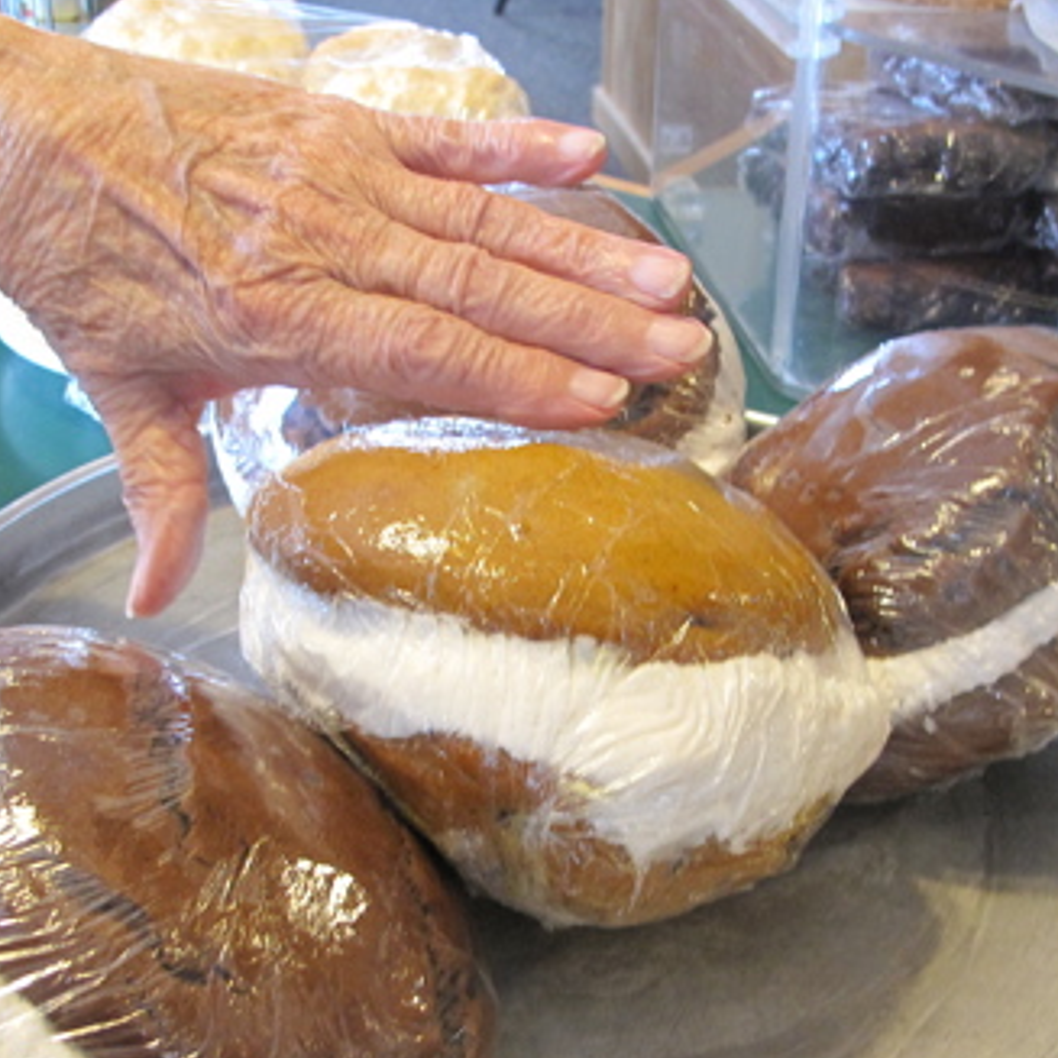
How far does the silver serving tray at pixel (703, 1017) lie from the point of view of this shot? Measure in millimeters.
Roughly 526 millimeters.
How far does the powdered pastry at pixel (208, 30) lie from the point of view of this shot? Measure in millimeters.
Roughly 787 millimeters.
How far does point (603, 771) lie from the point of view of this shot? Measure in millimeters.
Roughly 469 millimeters.
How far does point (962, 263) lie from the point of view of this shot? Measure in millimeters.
Roughly 822 millimeters.
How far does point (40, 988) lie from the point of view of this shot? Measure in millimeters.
Roughly 432 millimeters.
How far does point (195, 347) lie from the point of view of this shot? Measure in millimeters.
Roughly 545 millimeters.
